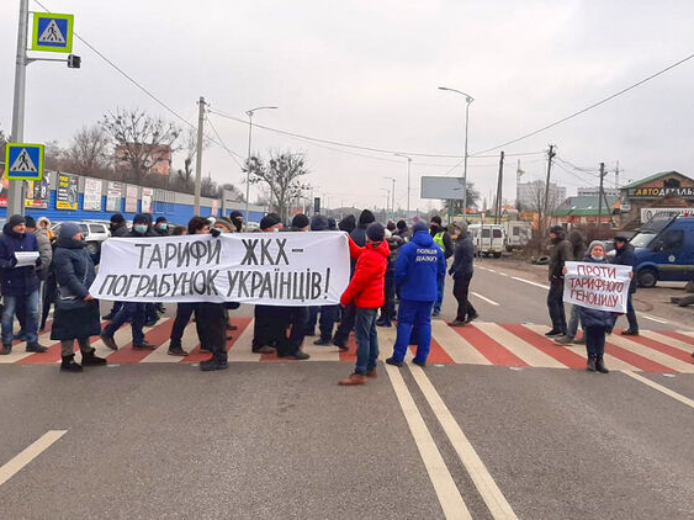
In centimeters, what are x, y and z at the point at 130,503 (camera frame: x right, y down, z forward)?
(-137, 154, 421)

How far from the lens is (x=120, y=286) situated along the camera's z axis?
29.4 feet

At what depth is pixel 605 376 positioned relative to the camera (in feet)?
26.9

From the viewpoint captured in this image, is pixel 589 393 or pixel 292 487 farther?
pixel 589 393

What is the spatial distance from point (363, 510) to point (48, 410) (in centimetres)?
370

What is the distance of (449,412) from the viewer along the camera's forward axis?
633 centimetres

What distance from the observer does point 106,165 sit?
7704 cm

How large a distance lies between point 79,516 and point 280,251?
5392 millimetres

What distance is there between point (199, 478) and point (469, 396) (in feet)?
10.8

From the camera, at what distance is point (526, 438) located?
5583 mm

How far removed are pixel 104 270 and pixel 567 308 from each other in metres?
11.6

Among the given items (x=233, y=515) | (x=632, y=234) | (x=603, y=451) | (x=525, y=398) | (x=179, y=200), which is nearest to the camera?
(x=233, y=515)

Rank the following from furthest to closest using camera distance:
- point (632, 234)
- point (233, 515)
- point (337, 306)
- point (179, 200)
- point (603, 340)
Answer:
point (179, 200)
point (632, 234)
point (337, 306)
point (603, 340)
point (233, 515)

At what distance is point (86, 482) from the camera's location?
4.57 meters

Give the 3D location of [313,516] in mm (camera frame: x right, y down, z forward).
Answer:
(-201, 1569, 4000)

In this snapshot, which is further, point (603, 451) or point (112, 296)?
point (112, 296)

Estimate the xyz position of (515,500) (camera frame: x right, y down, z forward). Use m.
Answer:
(1.12, 1.59, 4.27)

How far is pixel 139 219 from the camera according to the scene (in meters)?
10.4

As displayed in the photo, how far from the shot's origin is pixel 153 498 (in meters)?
4.29

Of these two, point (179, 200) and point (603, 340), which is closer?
point (603, 340)

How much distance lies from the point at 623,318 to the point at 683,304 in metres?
4.12

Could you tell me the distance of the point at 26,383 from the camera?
7392 millimetres

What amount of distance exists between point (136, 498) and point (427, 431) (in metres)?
2.50
